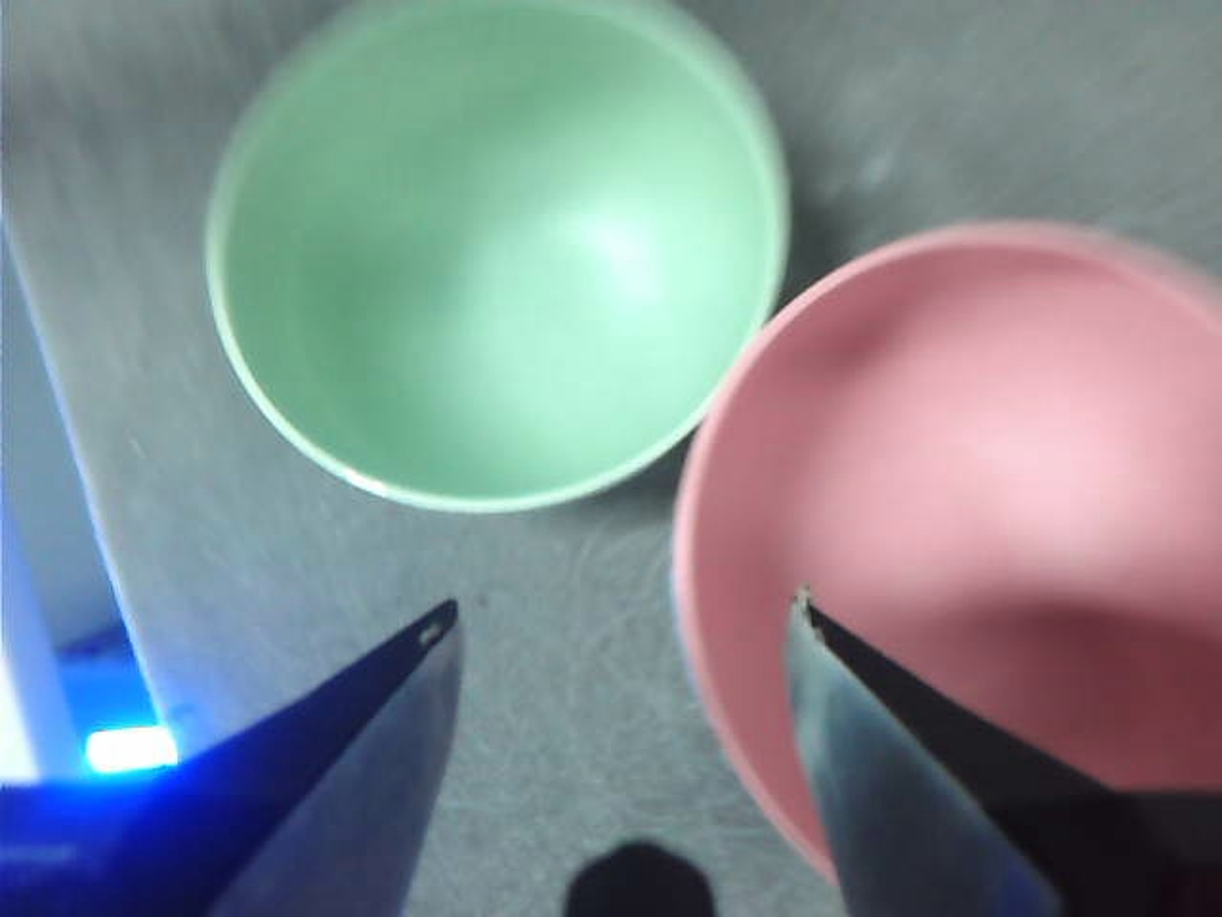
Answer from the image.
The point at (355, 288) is 2cm above the table.
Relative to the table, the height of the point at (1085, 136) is 0cm.
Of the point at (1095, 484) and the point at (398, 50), the point at (1095, 484) is lower.
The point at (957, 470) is 2cm above the table.
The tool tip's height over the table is 14cm.
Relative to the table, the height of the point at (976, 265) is 9cm.
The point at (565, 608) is 0cm above the table.
